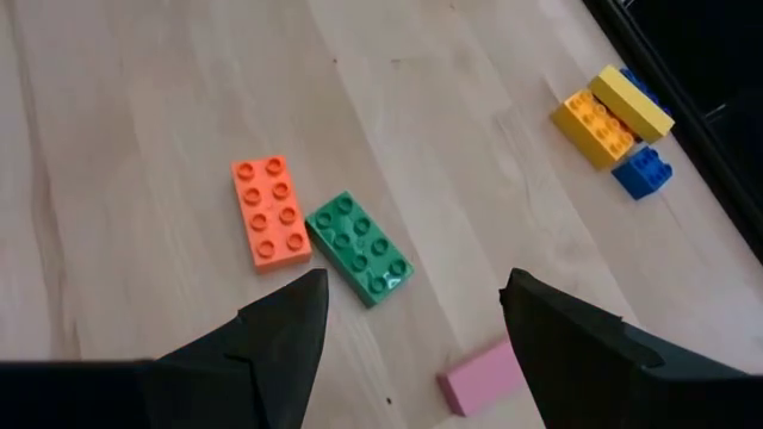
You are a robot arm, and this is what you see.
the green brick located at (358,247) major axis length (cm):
6.4
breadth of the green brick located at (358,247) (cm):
3.4
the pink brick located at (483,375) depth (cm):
21.9
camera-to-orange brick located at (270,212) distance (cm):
21.6
